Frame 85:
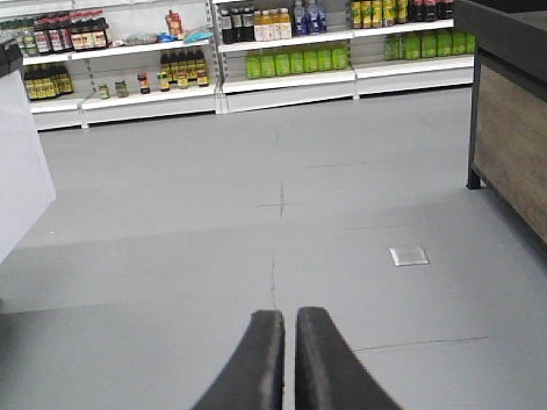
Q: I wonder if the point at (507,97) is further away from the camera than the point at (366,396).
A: yes
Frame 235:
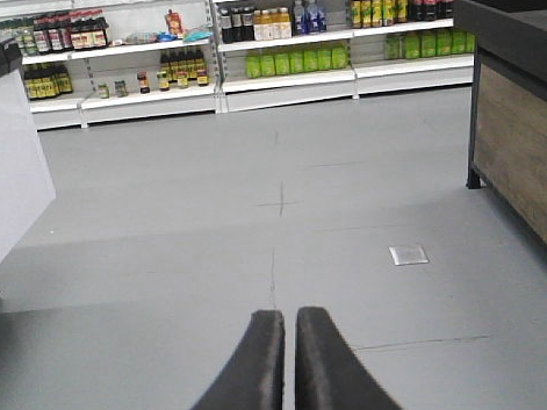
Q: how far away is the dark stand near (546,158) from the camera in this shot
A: 1.63 m
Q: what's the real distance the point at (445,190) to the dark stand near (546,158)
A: 0.78 m
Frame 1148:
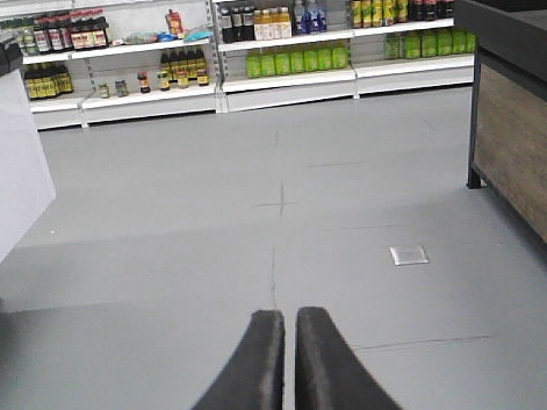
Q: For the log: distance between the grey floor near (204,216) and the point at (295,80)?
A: 1.74 m
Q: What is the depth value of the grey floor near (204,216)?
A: 2.45 m
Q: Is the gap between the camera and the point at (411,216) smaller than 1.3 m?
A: no
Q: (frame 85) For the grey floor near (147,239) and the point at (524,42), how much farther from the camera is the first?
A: 0.77 m
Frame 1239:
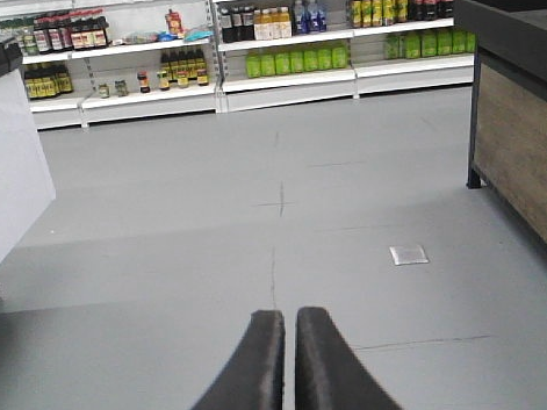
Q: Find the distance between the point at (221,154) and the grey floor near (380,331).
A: 1.77 m
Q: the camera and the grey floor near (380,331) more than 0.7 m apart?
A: yes
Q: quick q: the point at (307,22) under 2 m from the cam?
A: no
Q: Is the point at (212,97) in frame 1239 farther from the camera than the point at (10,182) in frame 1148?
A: yes
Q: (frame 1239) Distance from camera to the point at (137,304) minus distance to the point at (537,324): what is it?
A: 0.32 m
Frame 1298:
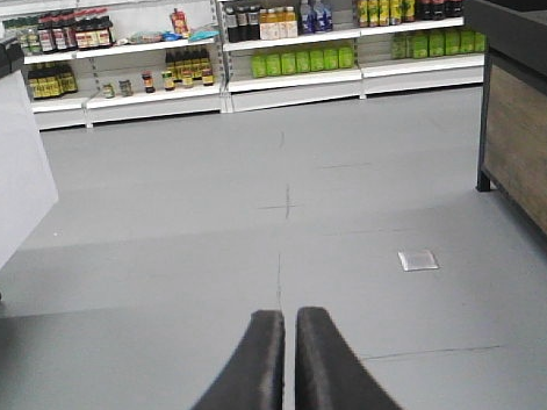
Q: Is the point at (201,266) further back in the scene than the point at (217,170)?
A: no
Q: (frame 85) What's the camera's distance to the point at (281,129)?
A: 3.45 m
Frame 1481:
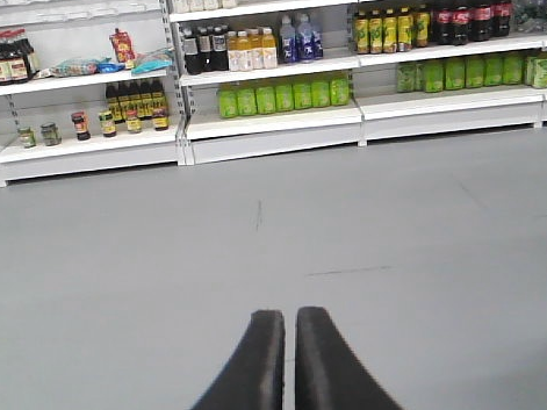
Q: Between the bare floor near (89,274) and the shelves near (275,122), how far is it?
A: 1.29 m
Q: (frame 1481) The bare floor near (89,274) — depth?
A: 2.06 m
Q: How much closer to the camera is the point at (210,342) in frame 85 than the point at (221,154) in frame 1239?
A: 1.49 m
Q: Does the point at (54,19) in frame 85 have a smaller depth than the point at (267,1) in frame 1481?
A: no
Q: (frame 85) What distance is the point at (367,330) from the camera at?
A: 1.64 m
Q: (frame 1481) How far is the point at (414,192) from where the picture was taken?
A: 2.41 m
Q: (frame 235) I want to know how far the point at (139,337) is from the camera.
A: 1.73 m
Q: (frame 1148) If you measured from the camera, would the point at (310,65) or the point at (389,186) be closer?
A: the point at (389,186)
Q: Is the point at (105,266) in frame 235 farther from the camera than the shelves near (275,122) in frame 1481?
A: no
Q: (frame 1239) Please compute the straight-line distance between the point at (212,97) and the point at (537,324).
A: 2.79 m
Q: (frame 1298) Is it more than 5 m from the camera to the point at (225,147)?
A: no
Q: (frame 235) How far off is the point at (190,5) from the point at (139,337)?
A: 2.91 m
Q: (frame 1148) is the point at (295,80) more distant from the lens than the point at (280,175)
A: yes
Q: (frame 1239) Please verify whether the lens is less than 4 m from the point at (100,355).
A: yes
